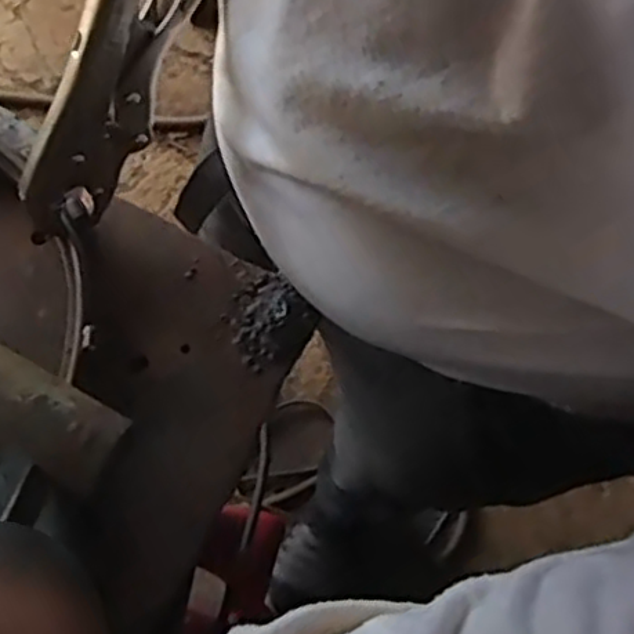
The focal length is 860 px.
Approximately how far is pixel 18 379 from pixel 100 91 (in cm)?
11.4

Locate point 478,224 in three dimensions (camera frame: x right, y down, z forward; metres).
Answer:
(0.046, -0.027, 0.257)

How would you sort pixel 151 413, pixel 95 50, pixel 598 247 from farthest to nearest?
pixel 151 413
pixel 95 50
pixel 598 247

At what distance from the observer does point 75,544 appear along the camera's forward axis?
34.4cm

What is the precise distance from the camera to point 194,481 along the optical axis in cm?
36.9

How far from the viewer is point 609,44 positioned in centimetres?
21.5

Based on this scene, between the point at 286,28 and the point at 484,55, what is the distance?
0.214 feet

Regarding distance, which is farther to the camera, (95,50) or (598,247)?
(95,50)

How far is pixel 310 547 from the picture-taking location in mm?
1146

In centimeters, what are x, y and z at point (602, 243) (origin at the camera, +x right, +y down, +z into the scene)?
(7.6, -2.0, 24.2)

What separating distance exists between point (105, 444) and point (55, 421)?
2.0 centimetres

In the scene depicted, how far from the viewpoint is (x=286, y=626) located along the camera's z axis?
0.890 ft

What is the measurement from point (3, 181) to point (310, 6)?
201 millimetres

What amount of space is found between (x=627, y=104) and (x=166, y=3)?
6.57 inches

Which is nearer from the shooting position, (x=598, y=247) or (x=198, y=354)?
(x=598, y=247)

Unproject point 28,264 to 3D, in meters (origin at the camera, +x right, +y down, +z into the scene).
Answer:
(-0.133, -0.024, 0.386)

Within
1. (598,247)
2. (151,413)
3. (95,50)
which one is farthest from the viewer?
(151,413)

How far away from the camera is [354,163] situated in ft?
0.871

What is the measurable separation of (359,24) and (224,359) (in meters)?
0.175

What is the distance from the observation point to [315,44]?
265 mm

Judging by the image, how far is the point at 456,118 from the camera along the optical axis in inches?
9.57

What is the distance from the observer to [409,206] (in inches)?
10.23
